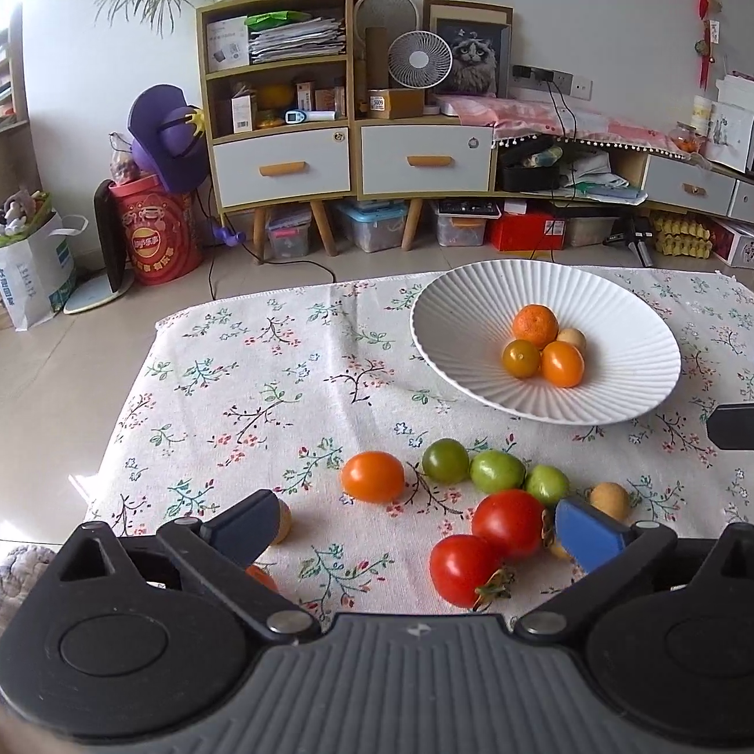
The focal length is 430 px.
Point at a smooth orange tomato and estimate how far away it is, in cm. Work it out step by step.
Location: (371, 477)
Edges: (341, 477), (404, 477)
Size in the image = 404 - 341 = 63 px
Real size: about 3.6 cm
Depth = focal length * real size / size in the image = 430 * 3.6 / 63 = 24.6 cm
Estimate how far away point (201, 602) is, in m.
0.06
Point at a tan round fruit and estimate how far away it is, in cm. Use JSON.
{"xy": [606, 496], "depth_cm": 22.8}
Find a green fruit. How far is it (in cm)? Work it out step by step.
Location: (445, 461)
Edges: (422, 466), (468, 457)
Size in the image = sqrt((468 - 422)^2 + (466 - 457)^2) = 47 px
Real size: about 2.8 cm
Depth = focal length * real size / size in the image = 430 * 2.8 / 47 = 25.6 cm
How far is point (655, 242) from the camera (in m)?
1.36
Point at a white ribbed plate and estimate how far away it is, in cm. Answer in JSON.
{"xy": [461, 318], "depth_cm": 34.4}
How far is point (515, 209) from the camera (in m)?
1.20
